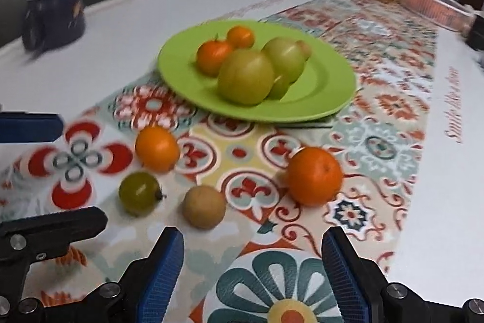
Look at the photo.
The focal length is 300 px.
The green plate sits 30.1 cm from the camera.
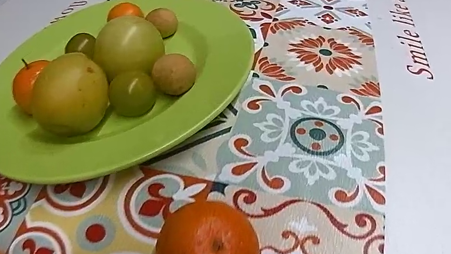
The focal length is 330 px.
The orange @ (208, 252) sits 11.7 cm from the camera.
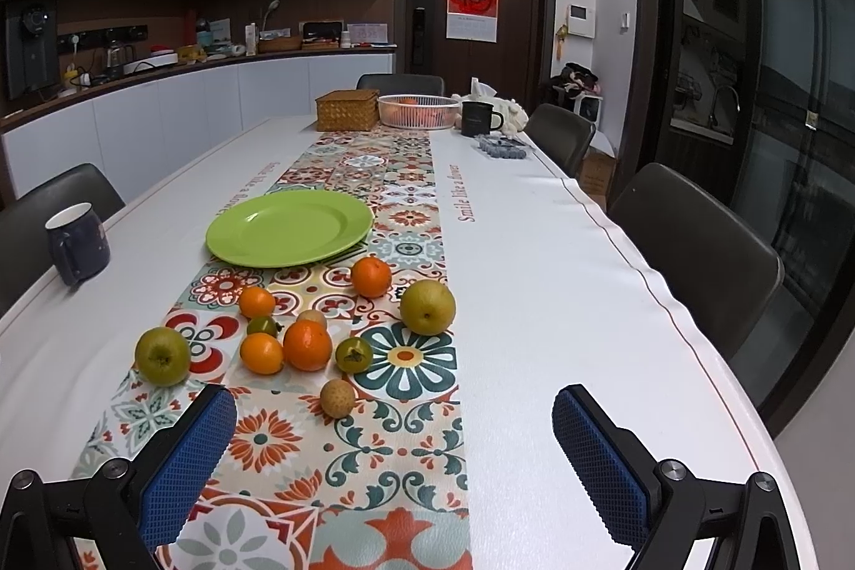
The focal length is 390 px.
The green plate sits 49.4 cm from the camera.
